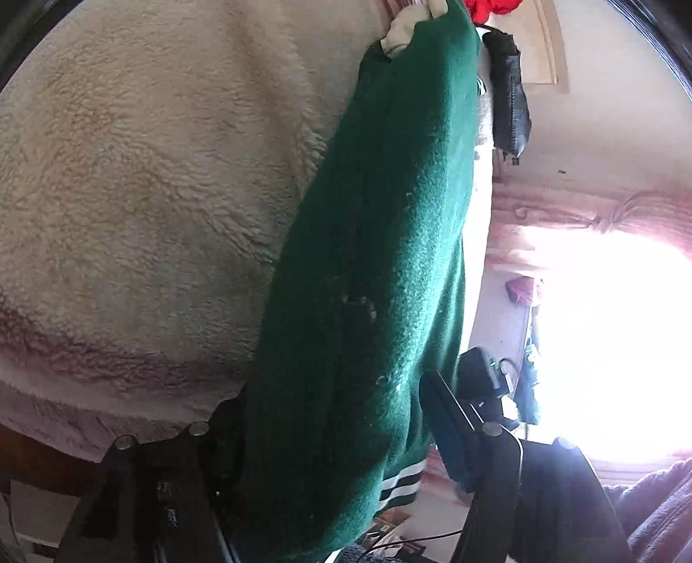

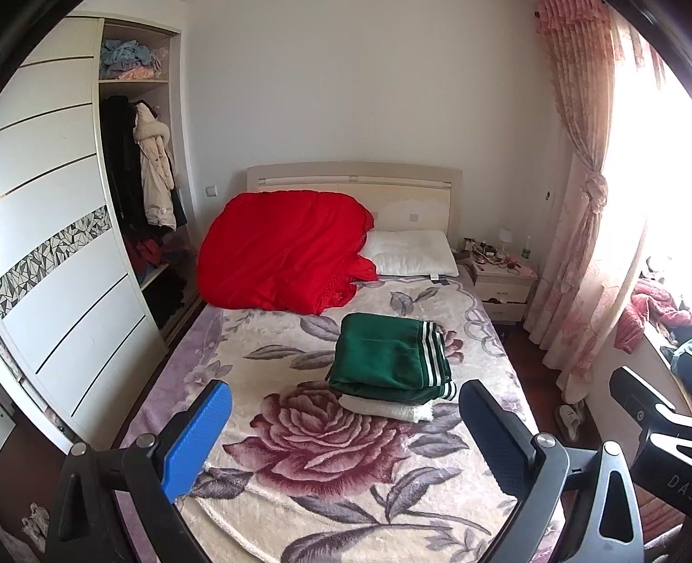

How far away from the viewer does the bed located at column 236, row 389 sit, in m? Seen from the camera, the bed located at column 236, row 389 lies at a depth of 0.814 meters.
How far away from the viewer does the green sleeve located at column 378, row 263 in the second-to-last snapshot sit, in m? The camera is separated from the green sleeve located at column 378, row 263 in the second-to-last snapshot by 0.081 meters.
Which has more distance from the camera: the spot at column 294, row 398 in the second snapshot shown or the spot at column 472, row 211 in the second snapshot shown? Ranking the spot at column 472, row 211 in the second snapshot shown and the spot at column 294, row 398 in the second snapshot shown by depth, the farther comes out as the spot at column 472, row 211 in the second snapshot shown.
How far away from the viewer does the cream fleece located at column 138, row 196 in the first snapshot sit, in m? The camera sees the cream fleece located at column 138, row 196 in the first snapshot at a depth of 0.082 meters.
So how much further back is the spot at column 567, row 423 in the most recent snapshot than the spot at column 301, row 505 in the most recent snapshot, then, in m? The difference in camera distance, the spot at column 567, row 423 in the most recent snapshot minus the spot at column 301, row 505 in the most recent snapshot, is 0.599 meters.
